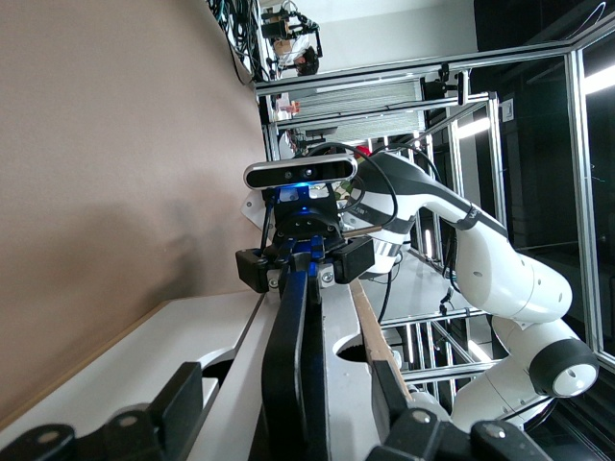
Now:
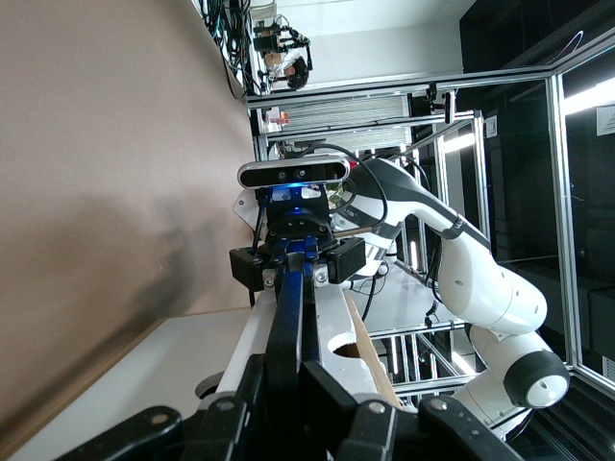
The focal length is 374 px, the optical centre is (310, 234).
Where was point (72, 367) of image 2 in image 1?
[75, 348]
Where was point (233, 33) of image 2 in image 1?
[238, 17]
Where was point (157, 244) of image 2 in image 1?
[162, 228]
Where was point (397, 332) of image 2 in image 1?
[412, 320]
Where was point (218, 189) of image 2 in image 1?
[226, 176]
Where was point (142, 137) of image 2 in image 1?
[145, 120]
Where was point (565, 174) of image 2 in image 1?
[585, 155]
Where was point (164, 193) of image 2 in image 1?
[169, 177]
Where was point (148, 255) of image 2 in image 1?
[153, 239]
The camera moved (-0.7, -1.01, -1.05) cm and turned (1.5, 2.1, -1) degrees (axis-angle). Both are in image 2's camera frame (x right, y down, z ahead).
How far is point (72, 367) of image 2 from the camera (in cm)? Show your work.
Match in image 1: (75, 348)
Lens distortion: small
Corrected for the turn = (75, 348) rotated by (-1.5, -2.1, 1) degrees = (51, 357)
Disparity in x = 51 - 72 = -21 px
Pixels from centre = 51 - 310 = -259 px
Depth = (focal length * move right - pixels from centre * move ahead) / disparity = (374 * (-0.7) - (-259) * (-1.05)) / (-21) = (-261.8 - 271.95) / (-21) = -533.75 / (-21) = 25.4 cm
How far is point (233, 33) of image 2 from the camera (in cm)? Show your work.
Match in image 1: (238, 17)
Lens distortion: small
Corrected for the turn = (238, 17) rotated by (-1.5, -2.1, 1) degrees = (229, 27)
Disparity in y = 27 - 33 = -6 px, too small to triangulate
Estimated depth ~ 109.1 cm
